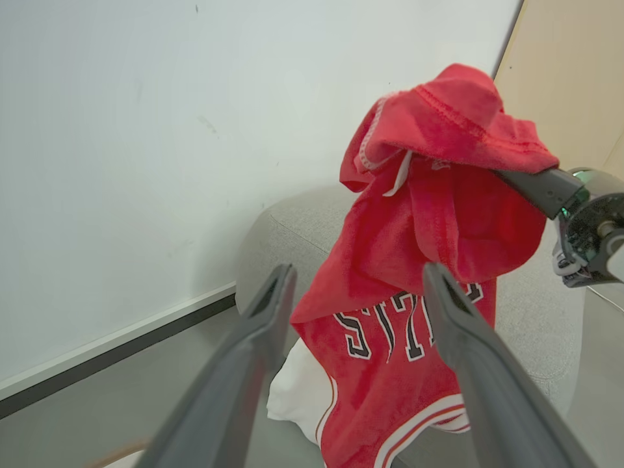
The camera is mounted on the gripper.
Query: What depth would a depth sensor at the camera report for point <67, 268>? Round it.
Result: Around 0.51 meters.
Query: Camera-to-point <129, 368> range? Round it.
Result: 0.65 meters or so.
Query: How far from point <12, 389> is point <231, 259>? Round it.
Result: It comes to 0.41 meters.
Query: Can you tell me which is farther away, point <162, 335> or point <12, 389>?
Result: Point <162, 335>, I'd say.
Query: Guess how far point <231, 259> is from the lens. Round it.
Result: About 0.74 meters from the camera.
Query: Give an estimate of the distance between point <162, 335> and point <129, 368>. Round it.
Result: It's about 0.08 meters.
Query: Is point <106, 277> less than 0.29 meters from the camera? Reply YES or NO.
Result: NO.
